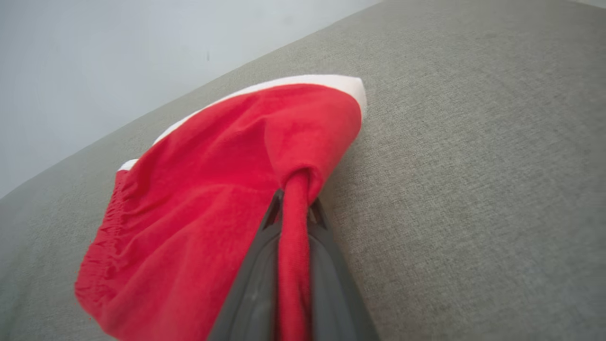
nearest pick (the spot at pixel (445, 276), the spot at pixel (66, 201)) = spot at pixel (445, 276)
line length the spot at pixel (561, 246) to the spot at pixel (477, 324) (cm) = 4.9
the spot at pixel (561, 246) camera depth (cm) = 9.1
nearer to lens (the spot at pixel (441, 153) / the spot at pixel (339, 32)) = spot at pixel (441, 153)
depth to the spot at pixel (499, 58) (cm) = 16.3
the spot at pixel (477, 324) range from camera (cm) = 8.9
